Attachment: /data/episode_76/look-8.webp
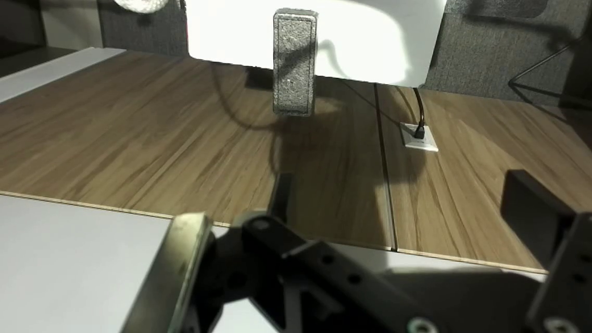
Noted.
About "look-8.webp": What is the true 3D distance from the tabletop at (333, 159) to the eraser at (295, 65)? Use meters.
0.41
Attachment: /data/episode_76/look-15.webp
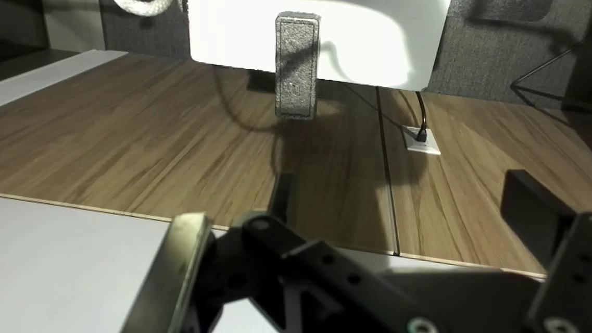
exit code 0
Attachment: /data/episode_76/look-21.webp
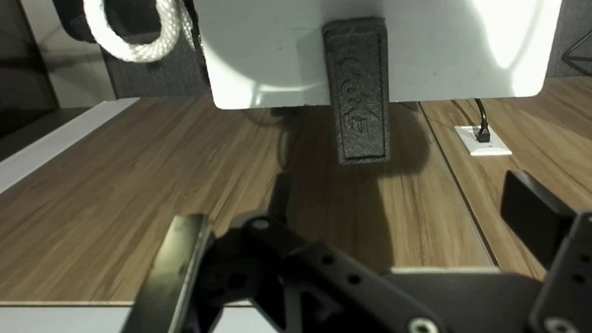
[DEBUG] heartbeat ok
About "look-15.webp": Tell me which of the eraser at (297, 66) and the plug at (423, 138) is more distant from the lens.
plug
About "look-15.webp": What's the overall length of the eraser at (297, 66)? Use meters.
0.12
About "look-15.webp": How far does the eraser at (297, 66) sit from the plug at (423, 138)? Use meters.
0.59
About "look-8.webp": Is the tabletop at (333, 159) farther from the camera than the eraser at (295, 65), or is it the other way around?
tabletop
